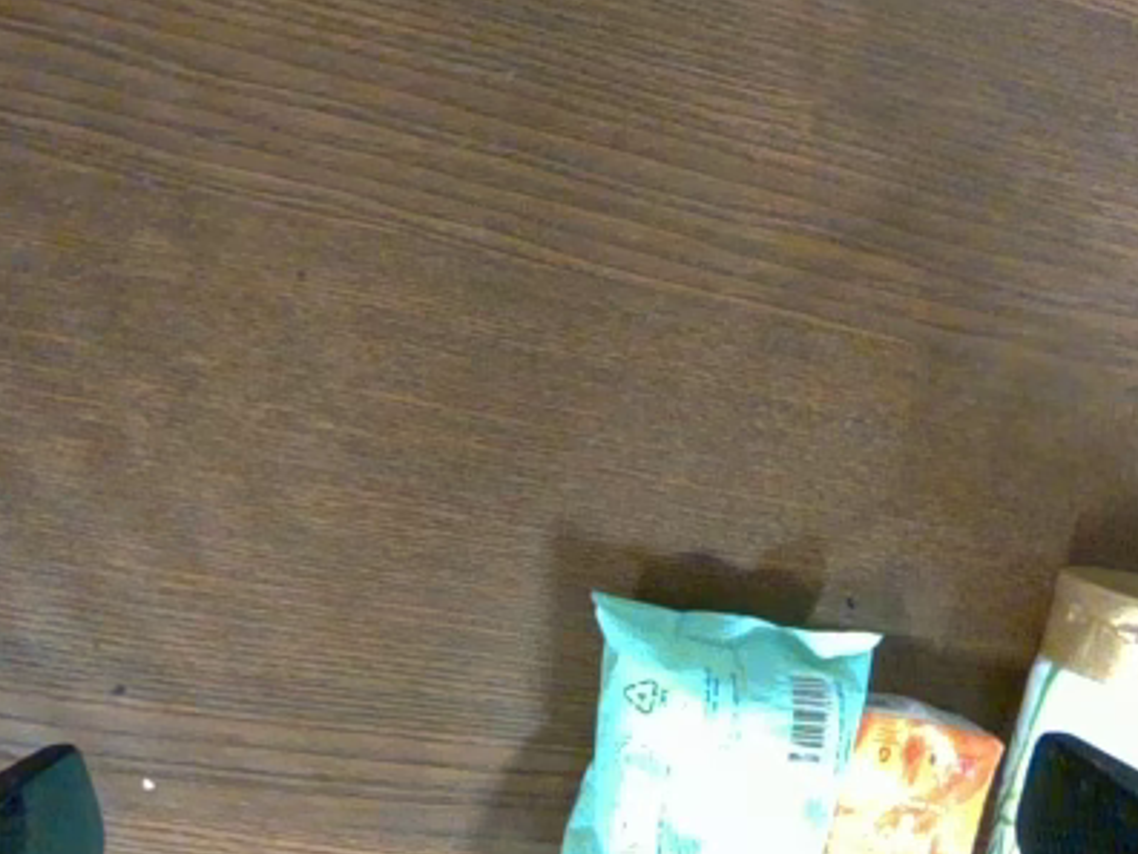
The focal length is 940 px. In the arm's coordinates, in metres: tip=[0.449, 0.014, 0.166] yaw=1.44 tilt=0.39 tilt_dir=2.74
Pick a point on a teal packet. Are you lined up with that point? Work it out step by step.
Teal packet: at (731, 691)
Spot straight below the gripper: (495, 531)
Offset right in the picture ≈ 0.061 m
Offset up in the picture ≈ -0.038 m
Picture right, in the arm's axes = (cos(yaw), sin(yaw)) = (cos(1.44), sin(1.44)) = (0.130, 0.991)
Picture up, in the arm's axes = (-sin(yaw), cos(yaw)) = (-0.991, 0.130)
Move = offset right × picture right + offset up × picture up = 0.061 × (0.130, 0.991) + (-0.038) × (-0.991, 0.130) = (0.046, 0.056) m
New position = tip + move = (0.449, 0.014) + (0.046, 0.056) = (0.495, 0.070) m
Length of the move = √(0.046² + 0.056²) = 0.072 m
Lined up (within 0.02 m)? 0.072 ≥ 0.02, so no
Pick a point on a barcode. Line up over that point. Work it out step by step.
Barcode: at (808, 691)
Spot straight below the gripper: (495, 531)
Offset right in the picture ≈ 0.083 m
Offset up in the picture ≈ -0.040 m
Picture right, in the arm's axes = (cos(yaw), sin(yaw)) = (cos(1.44), sin(1.44)) = (0.130, 0.991)
Picture up, in the arm's axes = (-sin(yaw), cos(yaw)) = (-0.991, 0.130)
Move = offset right × picture right + offset up × picture up = 0.083 × (0.130, 0.991) + (-0.040) × (-0.991, 0.130) = (0.050, 0.077) m
New position = tip + move = (0.449, 0.014) + (0.050, 0.077) = (0.499, 0.091) m
Length of the move = √(0.050² + 0.077²) = 0.092 m
Lined up before the move (within 0.02 m)? 0.092 ≥ 0.02, so no
